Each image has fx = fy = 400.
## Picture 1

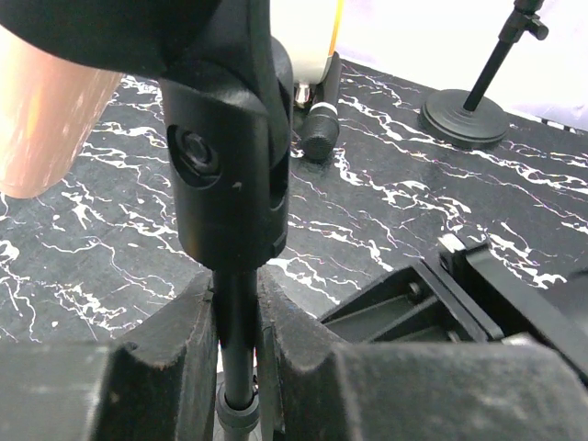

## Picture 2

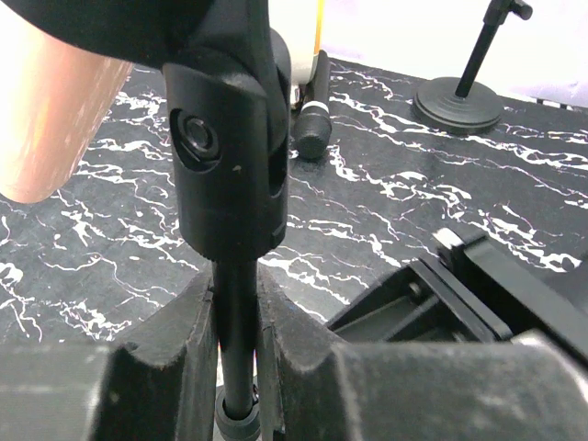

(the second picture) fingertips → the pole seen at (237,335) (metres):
0.042
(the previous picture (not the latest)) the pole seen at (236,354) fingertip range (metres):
0.040
